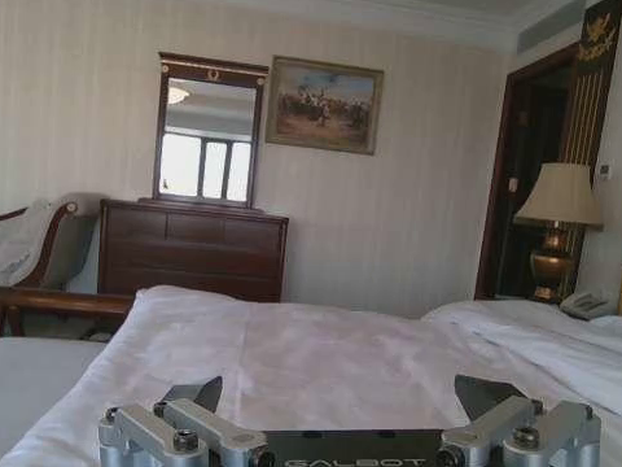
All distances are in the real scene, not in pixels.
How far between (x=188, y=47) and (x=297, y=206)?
130.4cm

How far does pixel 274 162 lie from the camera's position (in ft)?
12.03

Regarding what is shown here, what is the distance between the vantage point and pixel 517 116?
3728 millimetres

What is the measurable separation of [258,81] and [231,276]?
1.37m

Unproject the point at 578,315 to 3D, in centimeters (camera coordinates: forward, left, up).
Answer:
(227.2, -120.8, -37.2)

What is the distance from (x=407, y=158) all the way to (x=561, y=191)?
1.41m

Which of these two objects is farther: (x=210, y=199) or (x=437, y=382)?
(x=210, y=199)

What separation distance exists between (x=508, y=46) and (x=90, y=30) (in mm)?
2920

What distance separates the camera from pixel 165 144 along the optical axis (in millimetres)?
3522

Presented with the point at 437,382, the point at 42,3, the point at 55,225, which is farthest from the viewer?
the point at 42,3

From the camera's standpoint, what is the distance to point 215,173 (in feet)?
11.79

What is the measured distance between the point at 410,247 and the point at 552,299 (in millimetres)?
1346

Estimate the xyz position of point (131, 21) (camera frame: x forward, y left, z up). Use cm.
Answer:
(348.7, 119.0, 140.3)

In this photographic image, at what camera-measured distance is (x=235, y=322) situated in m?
1.37

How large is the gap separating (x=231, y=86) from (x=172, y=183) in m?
0.77

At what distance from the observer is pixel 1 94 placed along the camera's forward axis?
3.41m

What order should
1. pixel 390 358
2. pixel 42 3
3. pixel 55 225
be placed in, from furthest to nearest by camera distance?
1. pixel 42 3
2. pixel 55 225
3. pixel 390 358

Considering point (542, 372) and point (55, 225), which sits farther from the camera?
point (55, 225)

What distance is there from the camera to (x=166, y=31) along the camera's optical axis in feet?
11.55

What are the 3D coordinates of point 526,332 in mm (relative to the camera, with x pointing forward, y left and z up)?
(1429, -613, -282)

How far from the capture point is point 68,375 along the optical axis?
4.459 feet

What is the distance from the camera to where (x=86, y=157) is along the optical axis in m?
3.50
